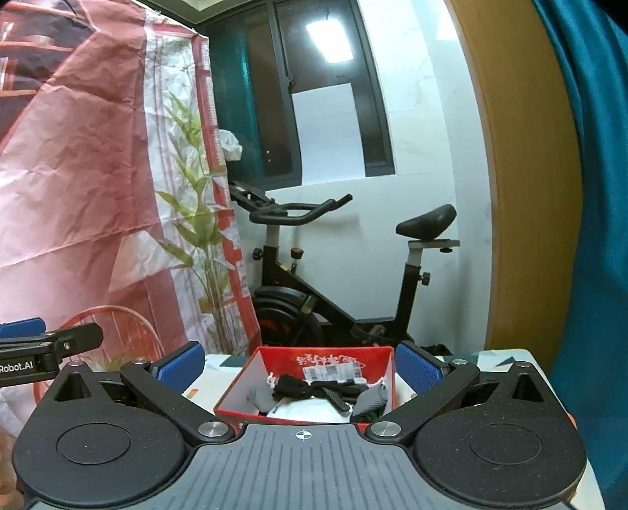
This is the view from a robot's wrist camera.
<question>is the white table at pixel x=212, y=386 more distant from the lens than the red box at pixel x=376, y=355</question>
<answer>yes</answer>
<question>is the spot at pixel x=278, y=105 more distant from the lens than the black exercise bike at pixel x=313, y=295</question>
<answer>yes</answer>
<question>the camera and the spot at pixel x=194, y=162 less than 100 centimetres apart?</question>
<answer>yes</answer>
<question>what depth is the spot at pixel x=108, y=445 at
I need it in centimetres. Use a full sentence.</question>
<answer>Relative to the camera, the spot at pixel x=108, y=445 sits at a depth of 4.3 centimetres.</answer>
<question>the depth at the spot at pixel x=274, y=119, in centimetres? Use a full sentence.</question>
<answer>In this image, the depth of the spot at pixel x=274, y=119 is roughly 151.0 centimetres.</answer>
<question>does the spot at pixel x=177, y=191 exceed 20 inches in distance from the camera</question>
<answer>yes</answer>
